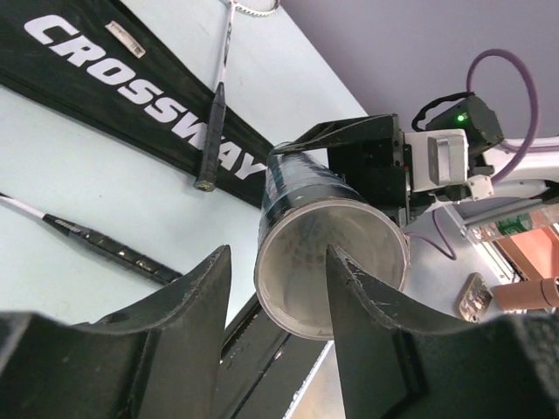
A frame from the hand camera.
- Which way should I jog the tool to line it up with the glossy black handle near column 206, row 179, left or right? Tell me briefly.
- Looks like left.
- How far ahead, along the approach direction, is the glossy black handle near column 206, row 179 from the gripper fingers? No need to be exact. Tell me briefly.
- Roughly 26 centimetres ahead of the tips.
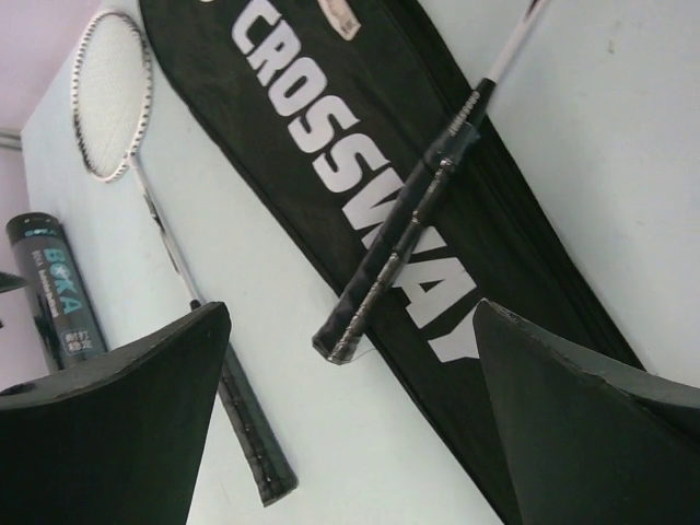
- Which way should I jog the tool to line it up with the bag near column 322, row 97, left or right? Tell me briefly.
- Looks like left.
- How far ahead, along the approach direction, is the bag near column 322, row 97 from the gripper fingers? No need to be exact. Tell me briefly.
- Roughly 22 centimetres ahead of the tips.
